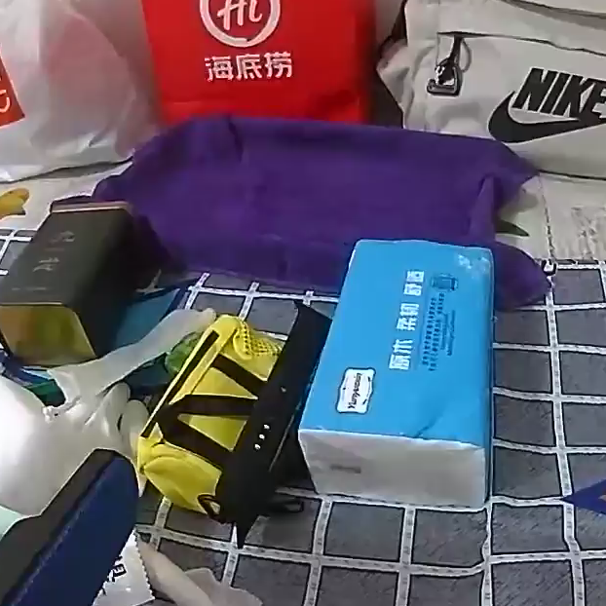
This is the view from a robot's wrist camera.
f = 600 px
is the blue tissue pack over 20 cm wide
Return a boolean.

false

